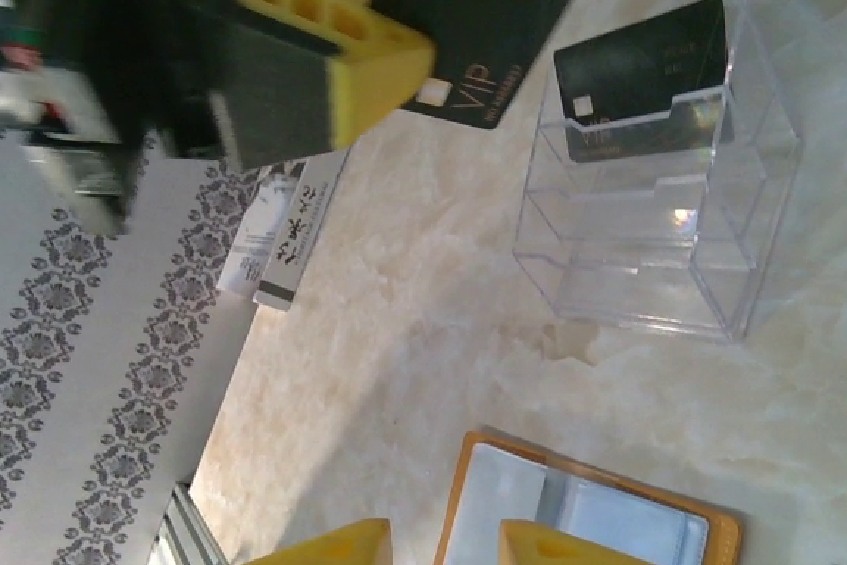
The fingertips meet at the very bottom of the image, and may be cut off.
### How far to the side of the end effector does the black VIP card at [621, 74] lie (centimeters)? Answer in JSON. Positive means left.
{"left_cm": -8.0}

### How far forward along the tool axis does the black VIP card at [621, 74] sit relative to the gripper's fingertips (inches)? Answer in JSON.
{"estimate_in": 8.4}

